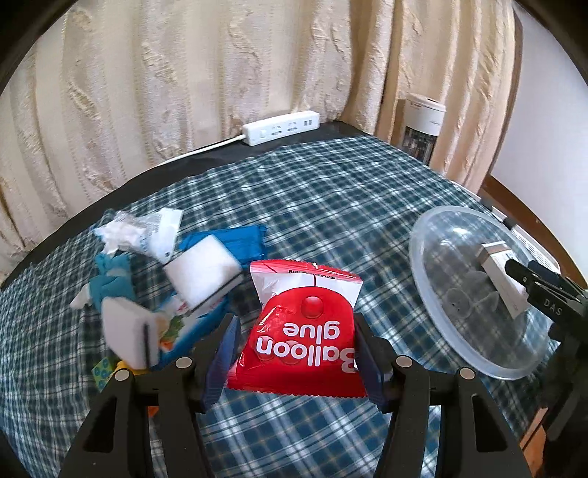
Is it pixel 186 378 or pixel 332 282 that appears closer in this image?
pixel 186 378

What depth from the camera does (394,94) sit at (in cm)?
44.0

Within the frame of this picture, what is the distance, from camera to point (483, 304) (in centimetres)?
18.4

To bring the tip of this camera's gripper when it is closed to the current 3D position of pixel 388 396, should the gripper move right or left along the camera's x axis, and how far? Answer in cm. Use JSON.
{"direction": "right", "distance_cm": 3.0}

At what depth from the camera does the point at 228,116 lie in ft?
1.264

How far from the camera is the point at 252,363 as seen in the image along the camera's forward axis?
0.292 ft

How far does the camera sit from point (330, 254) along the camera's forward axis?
23.2 cm

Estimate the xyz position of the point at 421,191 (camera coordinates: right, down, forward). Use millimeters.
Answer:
(202, -108, 311)

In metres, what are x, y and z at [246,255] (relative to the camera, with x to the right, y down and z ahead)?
(-0.046, -0.003, 0.212)

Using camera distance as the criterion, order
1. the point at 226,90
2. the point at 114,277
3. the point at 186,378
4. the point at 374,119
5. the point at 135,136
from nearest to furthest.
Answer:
the point at 186,378
the point at 114,277
the point at 135,136
the point at 226,90
the point at 374,119

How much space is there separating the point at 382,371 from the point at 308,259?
0.168 m

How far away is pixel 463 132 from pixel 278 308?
111.3cm

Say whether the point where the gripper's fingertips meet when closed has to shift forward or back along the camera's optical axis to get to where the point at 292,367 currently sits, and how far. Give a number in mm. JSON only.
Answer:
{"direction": "back", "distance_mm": 43}

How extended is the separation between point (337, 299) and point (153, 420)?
179 mm

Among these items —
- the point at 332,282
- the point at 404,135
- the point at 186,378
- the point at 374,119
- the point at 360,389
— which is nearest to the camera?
the point at 186,378

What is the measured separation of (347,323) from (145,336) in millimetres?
142

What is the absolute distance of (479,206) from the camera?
0.292 m

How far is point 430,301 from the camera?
0.159 metres

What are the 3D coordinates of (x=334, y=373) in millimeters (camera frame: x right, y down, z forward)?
(17, 50, 87)

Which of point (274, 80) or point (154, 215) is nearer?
point (154, 215)

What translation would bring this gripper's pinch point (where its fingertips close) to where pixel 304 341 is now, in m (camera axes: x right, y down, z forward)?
(0.004, 0.002, -0.036)

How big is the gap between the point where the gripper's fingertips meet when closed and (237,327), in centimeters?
3.9

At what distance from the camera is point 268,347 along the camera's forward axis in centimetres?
9.2

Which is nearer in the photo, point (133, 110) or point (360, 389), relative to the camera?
point (360, 389)

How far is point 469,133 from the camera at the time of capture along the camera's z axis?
2.194 feet

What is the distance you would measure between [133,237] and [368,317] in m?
0.266

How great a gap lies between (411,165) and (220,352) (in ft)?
1.430
